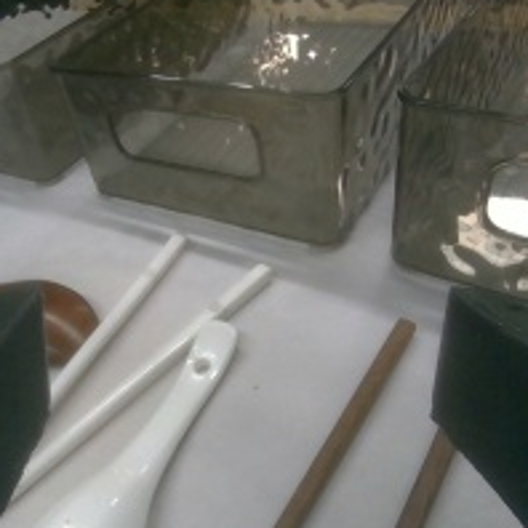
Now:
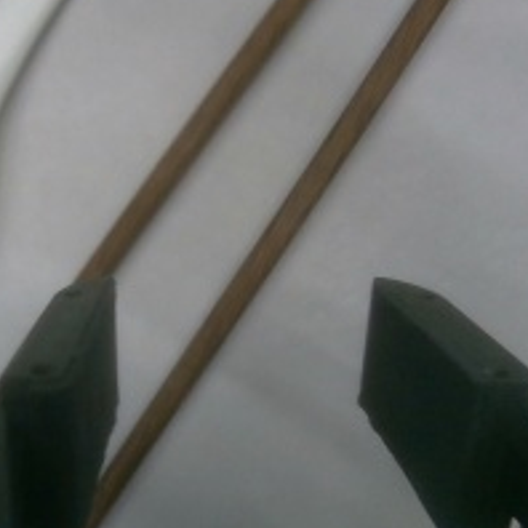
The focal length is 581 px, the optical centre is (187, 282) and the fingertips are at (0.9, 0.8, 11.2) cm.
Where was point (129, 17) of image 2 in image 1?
[250, 412]
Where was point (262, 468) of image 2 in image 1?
out of view
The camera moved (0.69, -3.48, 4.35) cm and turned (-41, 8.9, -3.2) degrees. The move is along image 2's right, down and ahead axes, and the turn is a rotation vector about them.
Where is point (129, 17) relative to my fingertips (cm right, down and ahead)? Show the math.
In image 1: (250, 412)
Lens distortion: small
With the camera's turn undone = (250, 412) rotated by (41, -8.9, 3.2) degrees = (162, -31)
Shift in y = -31 - 17 = -48 px
Pixels from centre = -31 - 282 = -313 px
Depth = (focal length × move down - pixels from centre × move ahead) / shift = (581 × (-3.48) - (-313) × 4.35) / (-48) = (-2021.88 - (-1361.55)) / (-48) = -660.33 / (-48) = 13.8 cm
Right of the camera = (x - centre x) × depth / focal length = (129 - 187) × 13.8 / 581 = -1.4 cm
Down from the camera = (y - centre y) × depth / focal length = (17 - 282) × 13.8 / 581 = -6.3 cm
From the fingertips = (right, down, depth) - fingertips = (-1.4, -6.3, 13.8) - (0.9, 0.8, 11.2) = (-2.3, -7.1, 2.6) cm
Would the fingertips close on that exact spot? no
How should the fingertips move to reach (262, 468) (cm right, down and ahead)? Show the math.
In image 1: out of view, so can't triangulate
Depth by eye ≈ 13.5 cm
Right of the camera = (x - centre x) × depth / focal length = (262 - 187) × 13.5 / 581 = 1.7 cm
Down from the camera = (y - centre y) × depth / focal length = (468 - 282) × 13.5 / 581 = 4.3 cm
From the fingertips = (right, down, depth) - fingertips = (1.7, 4.3, 13.5) - (0.9, 0.8, 11.2) = (0.8, 3.5, 2.3) cm
Would the fingertips close on that exact spot? no
